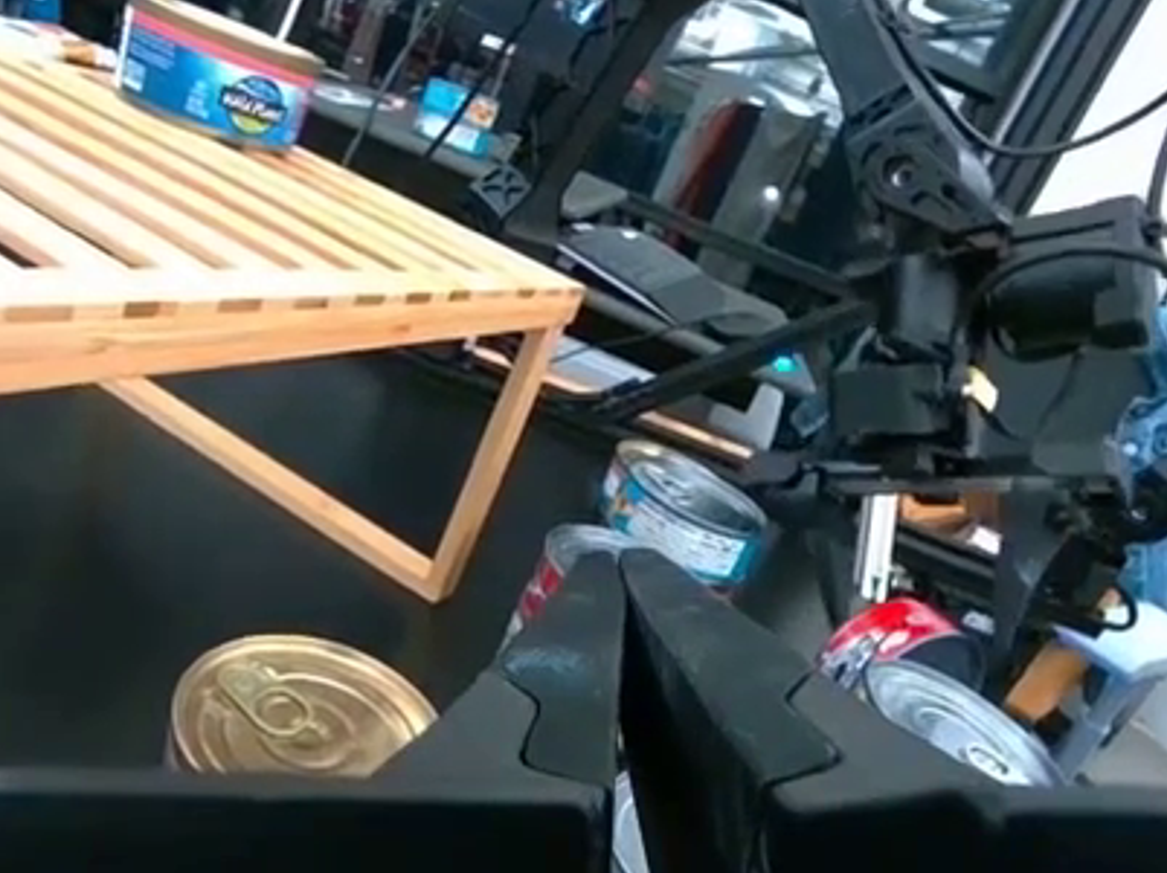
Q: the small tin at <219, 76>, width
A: roughly 0.038 m
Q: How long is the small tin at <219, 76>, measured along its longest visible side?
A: Around 0.066 m long.
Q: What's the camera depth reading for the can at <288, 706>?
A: The can at <288, 706> sits about 0.283 m away.
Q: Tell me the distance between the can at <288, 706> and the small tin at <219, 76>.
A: It's about 0.215 m.
